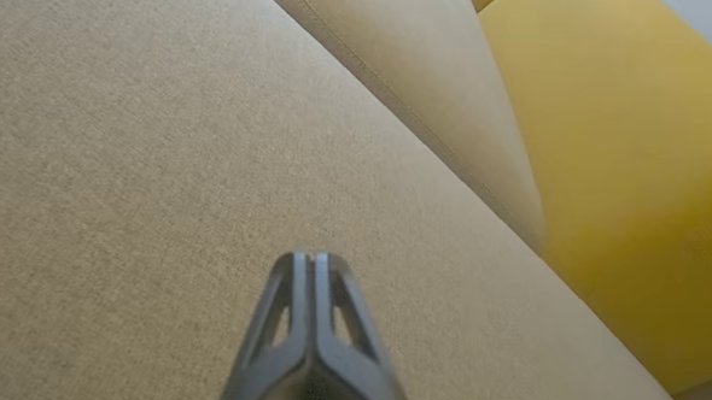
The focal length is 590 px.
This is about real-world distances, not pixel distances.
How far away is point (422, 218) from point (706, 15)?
1.38m

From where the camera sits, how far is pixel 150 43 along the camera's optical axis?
0.28 metres

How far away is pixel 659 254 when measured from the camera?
800 mm

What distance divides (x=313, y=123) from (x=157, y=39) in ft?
0.36

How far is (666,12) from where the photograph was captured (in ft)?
3.86

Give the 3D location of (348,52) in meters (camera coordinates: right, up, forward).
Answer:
(-0.010, 0.172, 0.681)

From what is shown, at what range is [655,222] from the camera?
2.641 feet

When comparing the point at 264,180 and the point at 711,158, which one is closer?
the point at 264,180

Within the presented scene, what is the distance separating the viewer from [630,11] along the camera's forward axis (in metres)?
1.18

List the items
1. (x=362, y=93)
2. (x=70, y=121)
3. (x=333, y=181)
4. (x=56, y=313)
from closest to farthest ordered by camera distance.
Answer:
(x=56, y=313), (x=70, y=121), (x=333, y=181), (x=362, y=93)

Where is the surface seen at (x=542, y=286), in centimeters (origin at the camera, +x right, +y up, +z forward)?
(16.0, -7.4, 53.2)

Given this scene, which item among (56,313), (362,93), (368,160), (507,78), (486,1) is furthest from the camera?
(486,1)

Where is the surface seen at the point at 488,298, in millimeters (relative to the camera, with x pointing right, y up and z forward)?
(89, -67, 418)

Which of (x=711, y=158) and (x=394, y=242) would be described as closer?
(x=394, y=242)

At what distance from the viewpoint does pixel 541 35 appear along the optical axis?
1.29 meters

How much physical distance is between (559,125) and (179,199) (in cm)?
92.1

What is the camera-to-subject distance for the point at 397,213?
38.6cm

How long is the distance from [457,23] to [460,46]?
0.11 m

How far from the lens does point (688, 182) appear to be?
0.81m

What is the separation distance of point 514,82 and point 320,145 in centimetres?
96.1

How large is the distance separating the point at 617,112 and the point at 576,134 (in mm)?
70

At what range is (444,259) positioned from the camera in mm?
400
